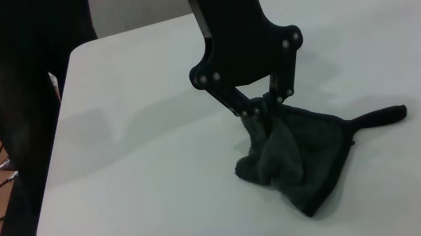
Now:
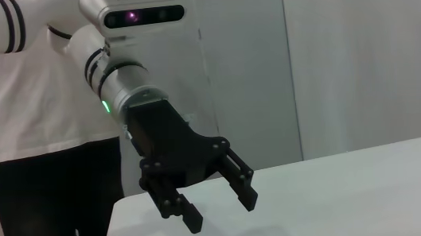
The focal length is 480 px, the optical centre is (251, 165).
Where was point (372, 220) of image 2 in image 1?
[372, 67]
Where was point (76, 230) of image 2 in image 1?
[51, 76]
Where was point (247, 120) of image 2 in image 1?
out of view
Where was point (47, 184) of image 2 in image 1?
[5, 28]
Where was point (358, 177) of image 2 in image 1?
[357, 9]
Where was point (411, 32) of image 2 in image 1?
out of view
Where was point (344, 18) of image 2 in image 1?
out of view
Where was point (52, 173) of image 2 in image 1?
[9, 15]
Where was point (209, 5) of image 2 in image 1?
out of view
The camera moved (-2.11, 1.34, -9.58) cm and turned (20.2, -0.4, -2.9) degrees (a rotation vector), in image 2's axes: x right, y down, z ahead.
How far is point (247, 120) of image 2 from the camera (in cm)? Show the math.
Match in image 1: out of view, so can't triangulate
Estimated depth ≈ 200.6 cm
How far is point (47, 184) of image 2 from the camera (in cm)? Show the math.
Match in image 1: (5, 28)
Lens distortion: small
Corrected for the turn = (5, 28) rotated by (-20.2, 0.4, 2.9) degrees = (22, 189)
Shift in x = 22 - 47 = -25 px
Pixels from centre = 22 - 251 = -229 px
Depth = (focal length × move right - pixels from centre × move ahead) / shift = (480 × (-2.11) - (-229) × (-9.58)) / (-25) = (-1012.8 - 2193.82) / (-25) = -3206.62 / (-25) = 128.3 cm
